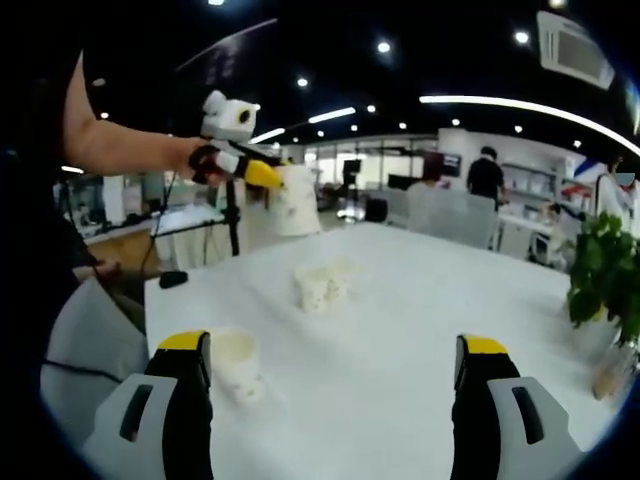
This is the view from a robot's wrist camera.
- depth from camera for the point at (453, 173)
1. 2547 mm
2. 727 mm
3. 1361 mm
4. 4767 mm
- 1. 2547 mm
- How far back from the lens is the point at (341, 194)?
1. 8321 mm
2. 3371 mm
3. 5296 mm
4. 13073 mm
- 3. 5296 mm
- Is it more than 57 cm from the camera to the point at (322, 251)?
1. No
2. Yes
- 2. Yes
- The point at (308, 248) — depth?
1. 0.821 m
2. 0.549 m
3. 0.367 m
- 1. 0.821 m
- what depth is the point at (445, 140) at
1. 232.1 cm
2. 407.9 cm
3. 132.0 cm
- 2. 407.9 cm
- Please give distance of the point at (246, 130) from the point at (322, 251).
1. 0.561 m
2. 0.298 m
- 1. 0.561 m
